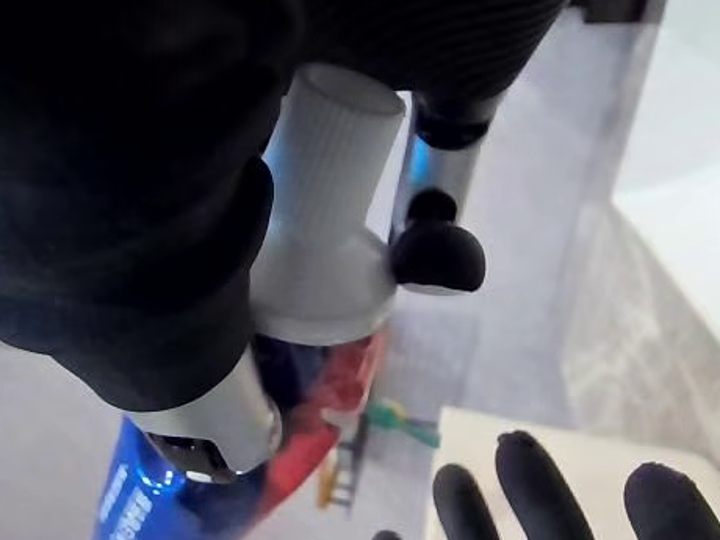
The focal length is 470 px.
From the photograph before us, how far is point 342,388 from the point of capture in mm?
110

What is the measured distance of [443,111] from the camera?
4.24 inches

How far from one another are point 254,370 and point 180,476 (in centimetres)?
3.4

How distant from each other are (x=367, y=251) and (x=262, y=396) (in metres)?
0.038

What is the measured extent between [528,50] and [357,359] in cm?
6.9

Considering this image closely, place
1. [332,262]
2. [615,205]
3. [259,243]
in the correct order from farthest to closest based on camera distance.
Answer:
[615,205] → [332,262] → [259,243]

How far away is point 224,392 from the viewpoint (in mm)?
83

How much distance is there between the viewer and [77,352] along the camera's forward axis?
63 mm

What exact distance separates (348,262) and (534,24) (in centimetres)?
5.1

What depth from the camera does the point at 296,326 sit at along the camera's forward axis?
0.318 ft

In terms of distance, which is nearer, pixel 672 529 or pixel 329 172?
pixel 329 172

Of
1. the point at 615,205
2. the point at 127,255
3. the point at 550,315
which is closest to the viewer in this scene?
the point at 127,255

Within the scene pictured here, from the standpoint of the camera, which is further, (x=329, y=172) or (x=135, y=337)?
(x=329, y=172)

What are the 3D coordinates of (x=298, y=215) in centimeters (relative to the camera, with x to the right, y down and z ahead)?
(-1.2, -1.1, 9.3)

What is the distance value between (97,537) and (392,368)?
607 mm

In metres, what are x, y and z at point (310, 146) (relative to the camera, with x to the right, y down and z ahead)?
(-0.009, -0.022, 0.085)

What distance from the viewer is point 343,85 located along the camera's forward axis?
0.267 ft

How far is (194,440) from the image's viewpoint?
8.6cm

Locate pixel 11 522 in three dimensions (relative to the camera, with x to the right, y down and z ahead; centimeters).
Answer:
(-71.8, 52.3, 85.3)

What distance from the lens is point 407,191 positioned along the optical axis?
131mm

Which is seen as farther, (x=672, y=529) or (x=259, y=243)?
(x=672, y=529)

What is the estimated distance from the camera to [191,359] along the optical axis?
72 mm
